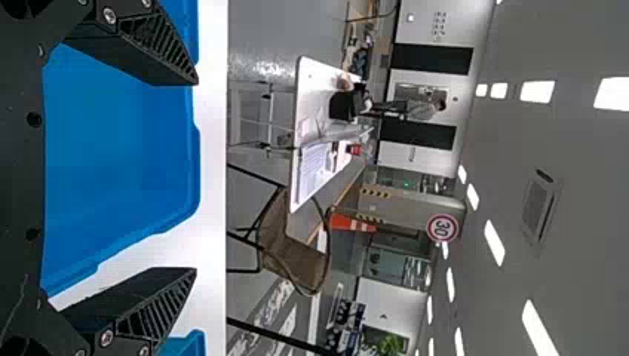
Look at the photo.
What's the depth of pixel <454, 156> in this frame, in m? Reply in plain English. Along the camera's viewing axis, pixel <454, 156> is 9.337 meters out.
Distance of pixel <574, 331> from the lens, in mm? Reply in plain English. The distance from the camera to pixel <574, 331> is 2785 millimeters.
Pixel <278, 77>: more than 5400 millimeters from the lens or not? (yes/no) no
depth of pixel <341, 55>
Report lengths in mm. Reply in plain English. Seen from the camera, pixel <341, 55> lies at a depth of 4465 millimeters.
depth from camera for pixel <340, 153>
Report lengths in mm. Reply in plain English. Relative to the camera, pixel <340, 153> sits at a depth of 1926 millimeters.
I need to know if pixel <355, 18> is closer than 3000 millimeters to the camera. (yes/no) no
